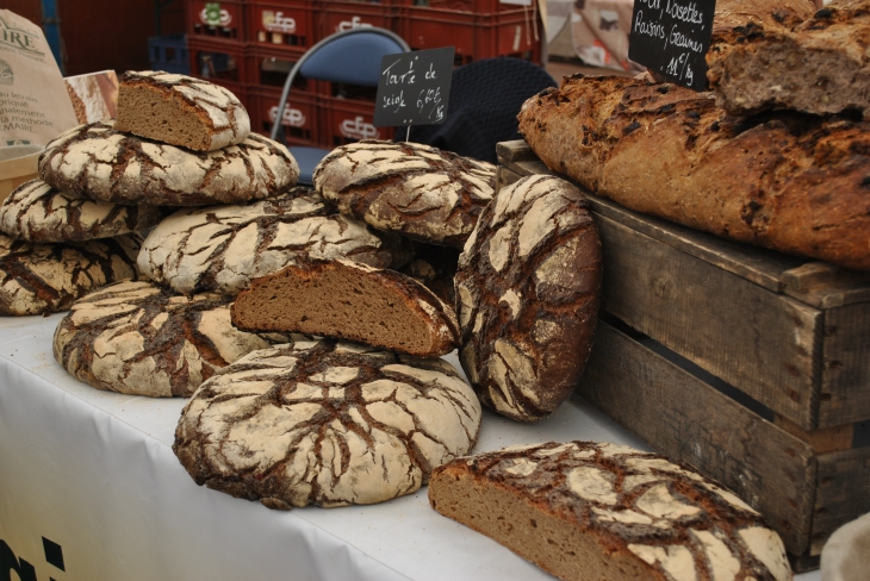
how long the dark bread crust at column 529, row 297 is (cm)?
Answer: Approximately 25.3 cm
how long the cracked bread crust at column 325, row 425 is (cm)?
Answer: Approximately 30.0 cm
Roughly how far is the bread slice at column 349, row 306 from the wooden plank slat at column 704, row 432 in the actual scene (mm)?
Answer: Approximately 388 mm
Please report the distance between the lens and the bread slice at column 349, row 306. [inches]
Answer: Approximately 52.0 in
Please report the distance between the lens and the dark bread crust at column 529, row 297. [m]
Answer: Approximately 1.284 m
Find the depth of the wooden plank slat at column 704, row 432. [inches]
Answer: Approximately 47.5 in
